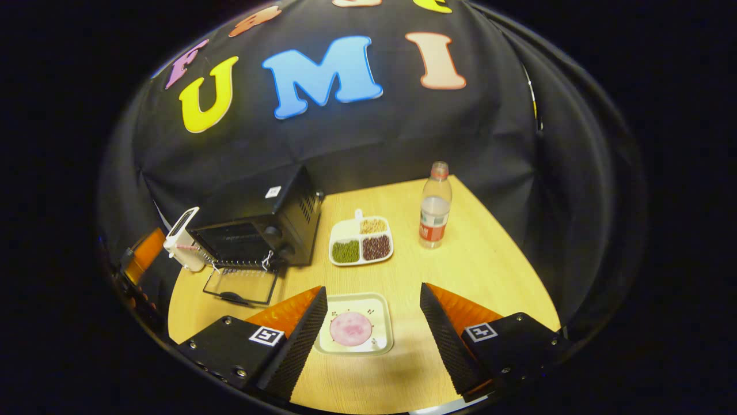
> Please report the distance between the lens and the point at (x=407, y=328). Answer in a sentence.
The point at (x=407, y=328) lies at roughly 256 mm from the camera.
> Quick one: depth of the plastic bottle? Answer in a sentence.
Looking through the camera, the plastic bottle is about 322 mm away.
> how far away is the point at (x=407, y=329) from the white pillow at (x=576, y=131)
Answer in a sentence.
There isn't a white pillow in this view.
> What is the distance between the camera and the point at (x=364, y=247)? Answer in a sentence.
Measured from the camera, the point at (x=364, y=247) is 421 mm away.
> How far is the small square plate at (x=383, y=346) to the point at (x=296, y=204)? Answer in a sentence.
As the crow flies, the small square plate at (x=383, y=346) to the point at (x=296, y=204) is 363 mm.
